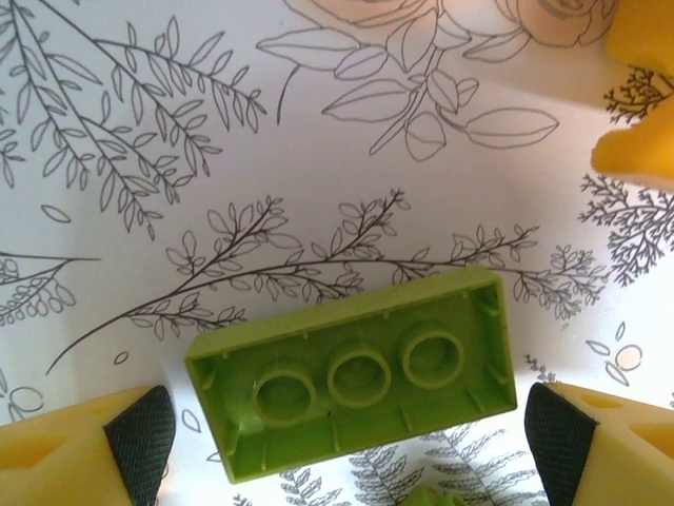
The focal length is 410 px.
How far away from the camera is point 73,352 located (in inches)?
3.57

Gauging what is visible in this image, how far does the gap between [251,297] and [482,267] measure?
0.172ft

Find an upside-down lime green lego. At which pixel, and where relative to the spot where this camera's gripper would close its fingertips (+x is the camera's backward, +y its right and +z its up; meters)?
[353, 385], offset (0.003, 0.001, 0.005)

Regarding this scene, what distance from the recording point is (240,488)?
0.104 m

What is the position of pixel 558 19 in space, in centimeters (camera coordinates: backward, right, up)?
(-8.2, 4.4, 4.8)

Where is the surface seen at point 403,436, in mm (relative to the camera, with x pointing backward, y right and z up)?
(-90, 14, -40)

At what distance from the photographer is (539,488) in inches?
4.44

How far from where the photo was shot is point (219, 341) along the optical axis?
0.086 metres

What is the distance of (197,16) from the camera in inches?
3.01

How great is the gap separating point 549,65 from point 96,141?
0.093 metres

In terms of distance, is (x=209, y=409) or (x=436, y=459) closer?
(x=209, y=409)

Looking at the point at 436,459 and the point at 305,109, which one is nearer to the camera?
the point at 305,109

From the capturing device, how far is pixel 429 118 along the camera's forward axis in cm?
8.5

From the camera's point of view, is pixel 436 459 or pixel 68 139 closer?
pixel 68 139

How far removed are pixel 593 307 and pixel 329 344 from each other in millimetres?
66

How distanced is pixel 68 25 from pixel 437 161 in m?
0.075

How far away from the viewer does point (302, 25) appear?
0.078 metres

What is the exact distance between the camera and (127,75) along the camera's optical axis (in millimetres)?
78
